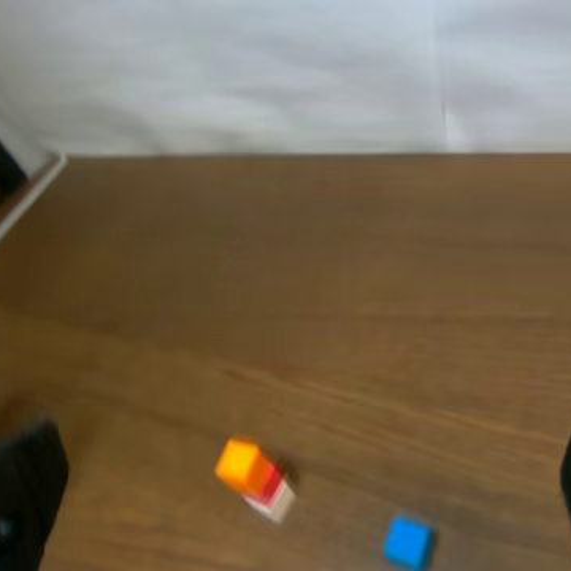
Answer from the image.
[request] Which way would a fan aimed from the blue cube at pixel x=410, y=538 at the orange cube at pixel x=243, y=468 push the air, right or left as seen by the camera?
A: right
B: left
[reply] B
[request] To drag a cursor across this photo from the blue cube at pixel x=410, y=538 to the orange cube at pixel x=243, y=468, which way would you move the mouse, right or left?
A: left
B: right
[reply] A
